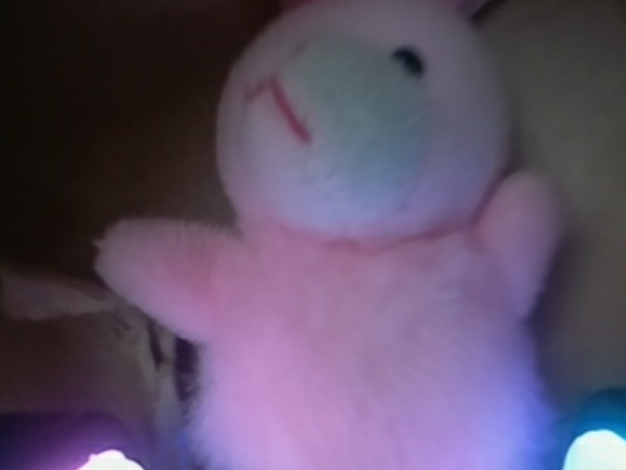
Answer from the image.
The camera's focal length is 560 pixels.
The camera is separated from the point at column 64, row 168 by 9.4 centimeters.
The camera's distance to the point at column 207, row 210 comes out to 9.2 centimeters.
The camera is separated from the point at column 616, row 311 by 8.1 centimeters.
